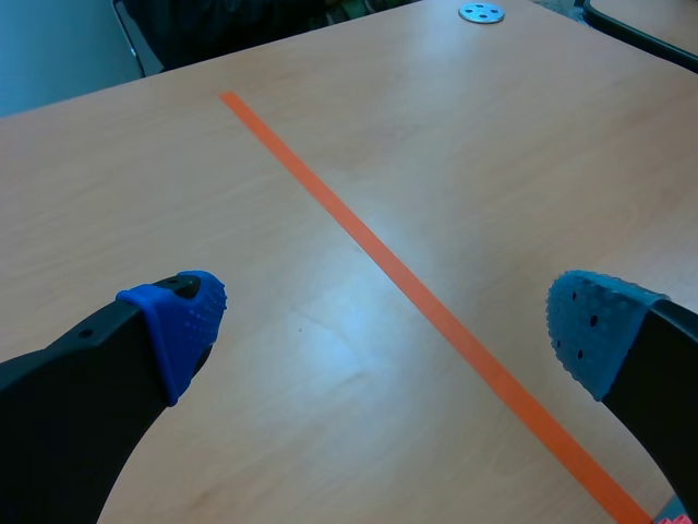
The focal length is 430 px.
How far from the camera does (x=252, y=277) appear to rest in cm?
36.6

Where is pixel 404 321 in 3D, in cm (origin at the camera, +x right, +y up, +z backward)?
(4.1, -4.1, -34.3)

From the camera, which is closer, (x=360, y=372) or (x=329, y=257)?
(x=360, y=372)

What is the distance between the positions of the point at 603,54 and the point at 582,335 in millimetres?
681

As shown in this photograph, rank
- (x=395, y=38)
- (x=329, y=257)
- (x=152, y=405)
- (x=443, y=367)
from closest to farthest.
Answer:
(x=152, y=405) → (x=443, y=367) → (x=329, y=257) → (x=395, y=38)

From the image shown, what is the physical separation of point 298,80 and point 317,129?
0.355 feet

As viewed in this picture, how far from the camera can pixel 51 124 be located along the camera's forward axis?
48.8cm

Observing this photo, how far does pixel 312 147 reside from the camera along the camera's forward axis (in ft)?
1.54

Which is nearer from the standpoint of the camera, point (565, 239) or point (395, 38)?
point (565, 239)

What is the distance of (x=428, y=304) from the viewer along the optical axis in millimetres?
352

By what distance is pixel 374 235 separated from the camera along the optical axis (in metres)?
0.40

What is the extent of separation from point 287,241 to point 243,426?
0.542 feet

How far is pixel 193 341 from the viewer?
100 millimetres

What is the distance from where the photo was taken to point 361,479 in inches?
10.75

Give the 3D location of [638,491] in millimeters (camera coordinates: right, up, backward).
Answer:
(182, -141, -270)

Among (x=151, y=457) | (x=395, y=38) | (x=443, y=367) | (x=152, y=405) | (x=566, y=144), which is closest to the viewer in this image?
(x=152, y=405)

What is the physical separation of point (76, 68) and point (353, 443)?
40.51 inches

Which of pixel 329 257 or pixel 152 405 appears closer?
pixel 152 405

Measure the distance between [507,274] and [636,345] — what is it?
304 mm

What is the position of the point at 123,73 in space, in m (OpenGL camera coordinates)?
(-0.525, 0.453, -0.975)

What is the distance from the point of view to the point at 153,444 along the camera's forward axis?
28.3cm

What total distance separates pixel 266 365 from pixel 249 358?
0.57 inches

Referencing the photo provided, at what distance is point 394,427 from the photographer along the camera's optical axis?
0.961 ft
